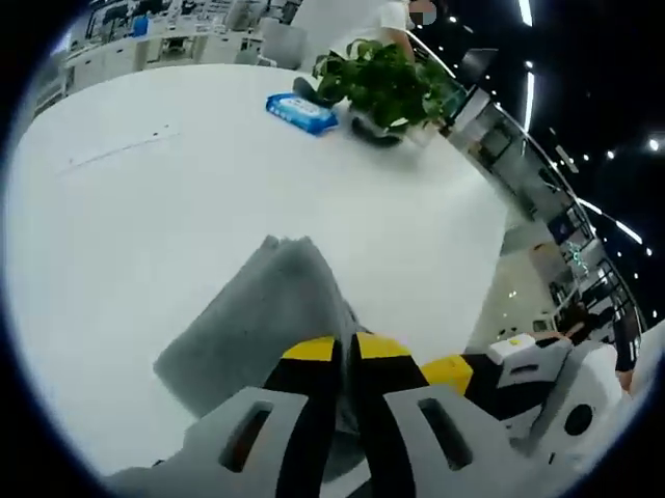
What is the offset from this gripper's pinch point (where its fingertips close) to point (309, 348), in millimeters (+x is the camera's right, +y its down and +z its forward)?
(-12, -3, -34)

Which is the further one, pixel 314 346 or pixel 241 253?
pixel 241 253

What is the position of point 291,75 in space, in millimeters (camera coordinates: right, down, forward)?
(-223, -759, 769)

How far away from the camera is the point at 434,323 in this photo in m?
0.30

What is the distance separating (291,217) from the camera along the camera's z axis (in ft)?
0.97

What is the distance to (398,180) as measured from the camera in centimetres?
52.1

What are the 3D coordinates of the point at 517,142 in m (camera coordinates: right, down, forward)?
(4.726, -2.669, 3.987)

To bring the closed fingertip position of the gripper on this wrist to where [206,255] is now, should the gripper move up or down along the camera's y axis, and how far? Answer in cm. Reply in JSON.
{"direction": "up", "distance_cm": 3.6}

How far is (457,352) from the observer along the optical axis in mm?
287

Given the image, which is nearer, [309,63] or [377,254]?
[377,254]

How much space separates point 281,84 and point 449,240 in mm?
753

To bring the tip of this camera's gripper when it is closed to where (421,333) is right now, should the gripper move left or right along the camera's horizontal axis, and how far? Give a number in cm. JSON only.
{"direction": "right", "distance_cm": 11.7}

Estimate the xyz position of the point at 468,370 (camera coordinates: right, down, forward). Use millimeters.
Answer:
(70, 70, 91)

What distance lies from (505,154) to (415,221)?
632.9 cm

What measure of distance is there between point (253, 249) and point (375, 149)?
0.47 meters

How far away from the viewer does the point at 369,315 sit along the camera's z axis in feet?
0.85

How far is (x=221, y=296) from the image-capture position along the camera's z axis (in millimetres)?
179

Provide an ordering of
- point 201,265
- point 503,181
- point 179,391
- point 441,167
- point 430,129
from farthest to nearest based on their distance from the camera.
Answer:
point 503,181
point 441,167
point 430,129
point 201,265
point 179,391

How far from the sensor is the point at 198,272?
0.634 ft

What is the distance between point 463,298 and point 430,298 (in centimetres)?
10.5

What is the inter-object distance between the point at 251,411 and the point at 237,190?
0.29 m

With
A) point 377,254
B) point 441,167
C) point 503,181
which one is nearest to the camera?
point 377,254

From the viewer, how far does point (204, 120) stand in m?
0.33

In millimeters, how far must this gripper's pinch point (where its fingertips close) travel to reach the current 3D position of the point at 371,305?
154

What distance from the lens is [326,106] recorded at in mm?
538

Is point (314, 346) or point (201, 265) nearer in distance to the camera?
point (314, 346)

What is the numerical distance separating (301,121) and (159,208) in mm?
368
